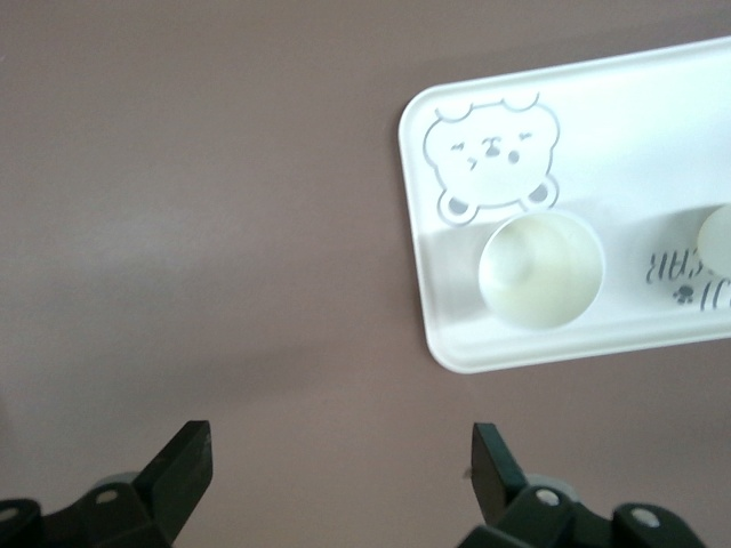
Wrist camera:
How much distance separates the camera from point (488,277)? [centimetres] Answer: 35.3
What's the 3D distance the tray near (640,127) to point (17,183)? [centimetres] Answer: 49.3
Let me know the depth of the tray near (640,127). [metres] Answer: 0.332
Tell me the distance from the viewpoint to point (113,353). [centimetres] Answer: 37.7
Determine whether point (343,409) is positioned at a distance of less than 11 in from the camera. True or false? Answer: False
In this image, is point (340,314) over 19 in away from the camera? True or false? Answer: False
